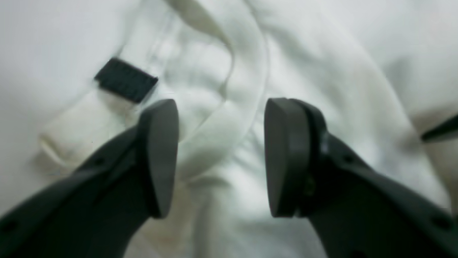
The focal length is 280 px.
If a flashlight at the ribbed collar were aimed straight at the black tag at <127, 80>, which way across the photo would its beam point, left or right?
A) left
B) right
A)

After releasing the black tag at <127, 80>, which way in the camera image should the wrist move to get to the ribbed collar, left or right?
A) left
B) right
B)

